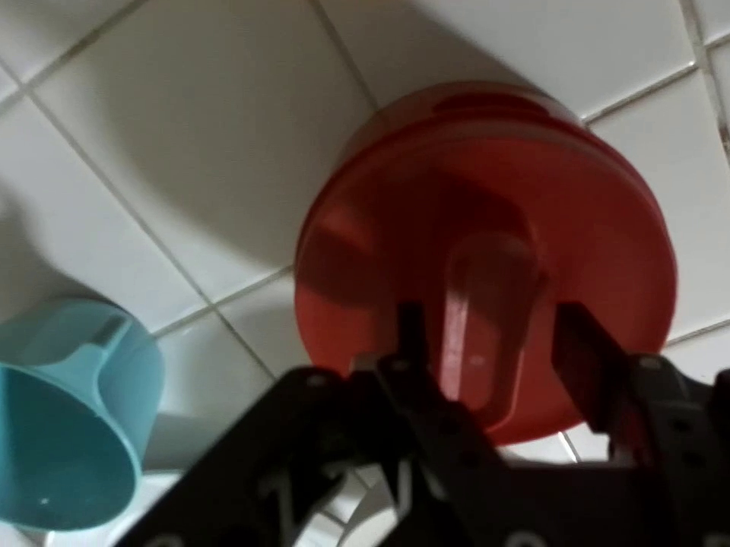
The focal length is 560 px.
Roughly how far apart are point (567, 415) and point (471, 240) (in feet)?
0.241

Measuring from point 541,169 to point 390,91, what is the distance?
0.081 m

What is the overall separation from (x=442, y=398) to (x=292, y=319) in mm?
157

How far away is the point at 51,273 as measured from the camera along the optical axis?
0.844ft

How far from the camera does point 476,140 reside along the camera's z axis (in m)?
0.137

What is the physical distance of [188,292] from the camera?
10.02 inches

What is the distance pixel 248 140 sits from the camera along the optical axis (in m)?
0.215

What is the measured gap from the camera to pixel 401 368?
4.85 inches

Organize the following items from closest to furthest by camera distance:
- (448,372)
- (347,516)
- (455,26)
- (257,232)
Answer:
(448,372)
(455,26)
(257,232)
(347,516)

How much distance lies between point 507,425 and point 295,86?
14.0 cm

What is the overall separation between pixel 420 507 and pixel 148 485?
251 millimetres

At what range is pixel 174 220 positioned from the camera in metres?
0.237

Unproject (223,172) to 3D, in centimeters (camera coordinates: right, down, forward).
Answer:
(-5.5, -4.0, 22.3)

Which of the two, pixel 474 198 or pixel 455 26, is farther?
pixel 455 26

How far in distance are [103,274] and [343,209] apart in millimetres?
152

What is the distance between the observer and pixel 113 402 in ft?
0.703

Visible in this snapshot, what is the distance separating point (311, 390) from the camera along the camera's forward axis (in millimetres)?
115

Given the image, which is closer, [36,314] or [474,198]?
[474,198]

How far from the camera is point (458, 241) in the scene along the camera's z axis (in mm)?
147

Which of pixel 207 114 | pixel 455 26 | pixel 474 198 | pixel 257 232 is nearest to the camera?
pixel 474 198

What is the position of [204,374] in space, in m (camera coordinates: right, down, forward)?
(-0.079, 0.050, 0.279)

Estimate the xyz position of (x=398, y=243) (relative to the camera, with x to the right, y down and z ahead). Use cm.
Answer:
(0.9, -0.8, 15.4)

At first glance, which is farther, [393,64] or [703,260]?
[703,260]
